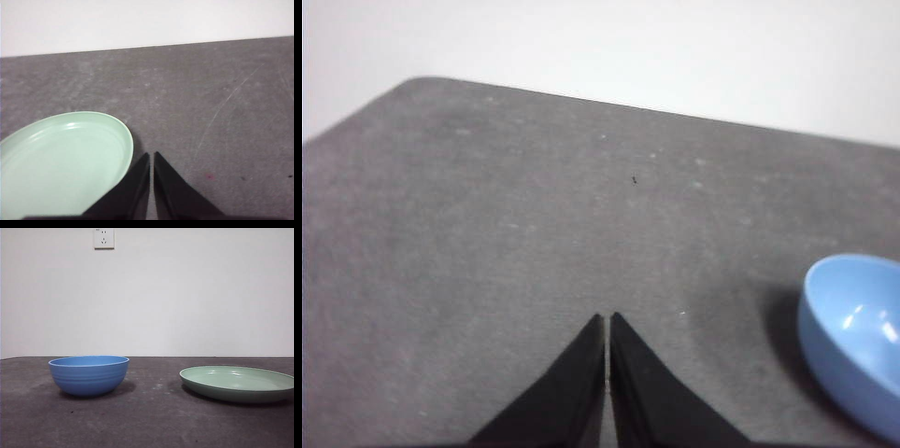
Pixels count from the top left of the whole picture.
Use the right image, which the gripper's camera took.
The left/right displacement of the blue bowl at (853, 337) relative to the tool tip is 0.170 metres right.
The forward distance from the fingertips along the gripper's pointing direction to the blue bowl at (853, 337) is 0.146 metres.
